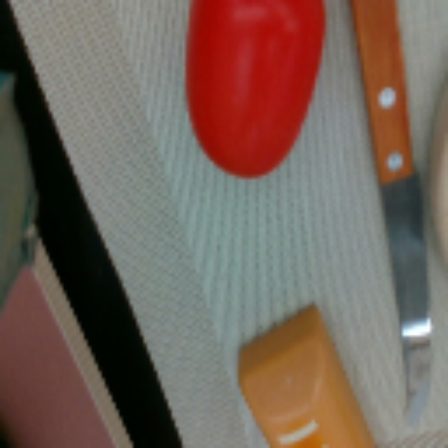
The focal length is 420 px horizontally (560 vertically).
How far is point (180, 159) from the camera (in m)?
0.194
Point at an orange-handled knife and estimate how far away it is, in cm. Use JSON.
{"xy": [390, 106], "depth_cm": 18.1}
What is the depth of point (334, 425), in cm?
22.5
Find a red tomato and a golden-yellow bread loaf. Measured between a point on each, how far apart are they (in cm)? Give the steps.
Red tomato: pixel (253, 78), depth ≈ 15.3 cm
Golden-yellow bread loaf: pixel (306, 386), depth ≈ 21.5 cm
Offset across the image ≈ 10.4 cm
Depth offset = 21.5 - 15.3 = 6.2 cm
Distance = √(offset across the image² + depth offset²) = √(10.4² + 6.2²) = 12.1 cm
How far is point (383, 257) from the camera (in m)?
0.217
